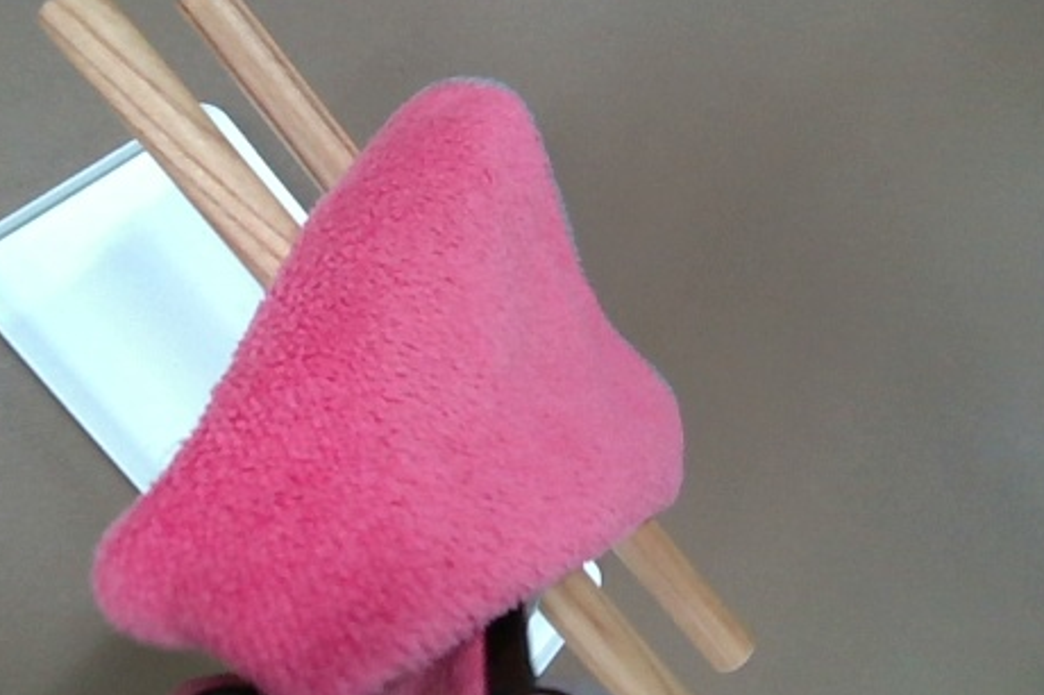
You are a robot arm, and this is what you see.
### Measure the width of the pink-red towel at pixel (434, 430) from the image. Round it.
Approximately 7 cm.

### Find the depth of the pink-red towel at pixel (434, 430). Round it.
That's 14 cm.

